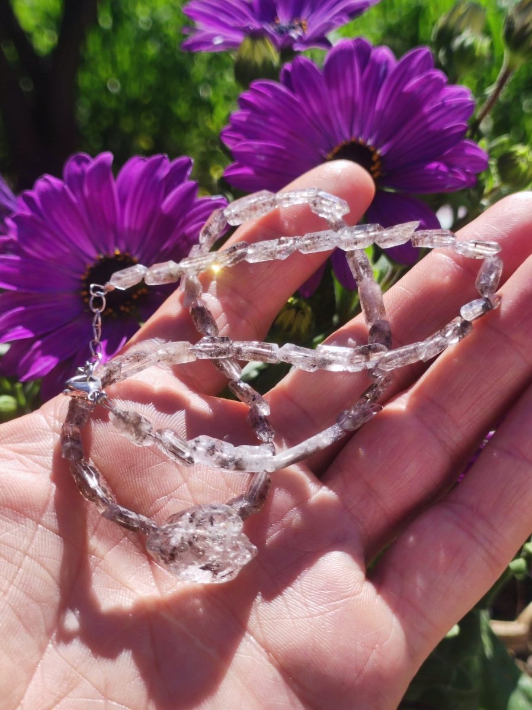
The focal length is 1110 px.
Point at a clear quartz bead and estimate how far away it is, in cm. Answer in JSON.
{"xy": [202, 544], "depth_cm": 24.0}
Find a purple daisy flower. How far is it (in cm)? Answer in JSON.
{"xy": [358, 132], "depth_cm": 27.8}
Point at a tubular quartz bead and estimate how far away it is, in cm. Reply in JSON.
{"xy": [90, 484], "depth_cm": 24.5}
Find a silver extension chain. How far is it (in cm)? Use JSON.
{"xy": [96, 319], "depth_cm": 26.7}
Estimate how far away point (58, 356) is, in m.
0.27
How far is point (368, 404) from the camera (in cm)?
25.8
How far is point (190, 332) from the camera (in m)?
0.27
